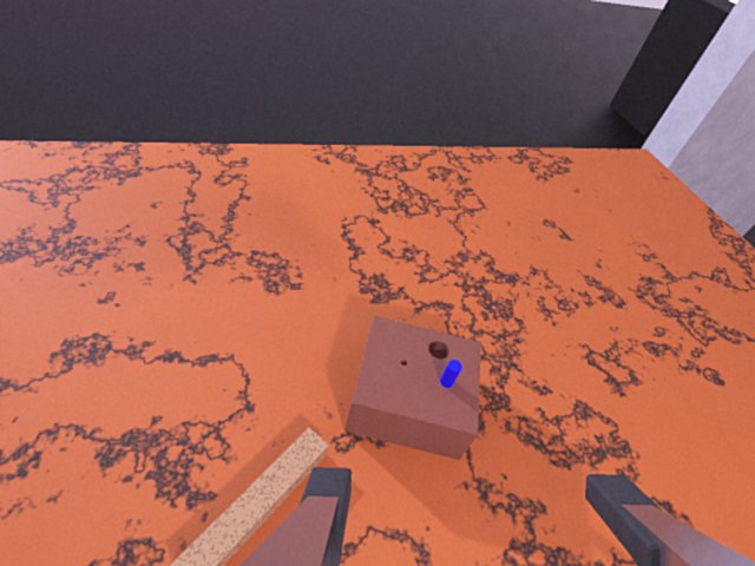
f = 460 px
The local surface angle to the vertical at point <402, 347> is 90 deg.
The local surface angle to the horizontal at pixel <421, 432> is 90 deg.
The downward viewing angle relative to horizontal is 46 deg.
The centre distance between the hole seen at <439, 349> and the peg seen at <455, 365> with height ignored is 0.9 inches.
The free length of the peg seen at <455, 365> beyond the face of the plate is 0.7 inches.
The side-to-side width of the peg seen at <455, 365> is 0.3 inches.
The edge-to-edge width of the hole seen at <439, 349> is 0.6 inches.
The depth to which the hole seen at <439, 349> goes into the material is 0.5 inches.
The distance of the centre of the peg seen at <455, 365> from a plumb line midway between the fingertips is 4.4 inches.
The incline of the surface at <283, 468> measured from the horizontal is 0 deg.
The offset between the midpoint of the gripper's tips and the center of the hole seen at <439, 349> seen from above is 5.3 inches.
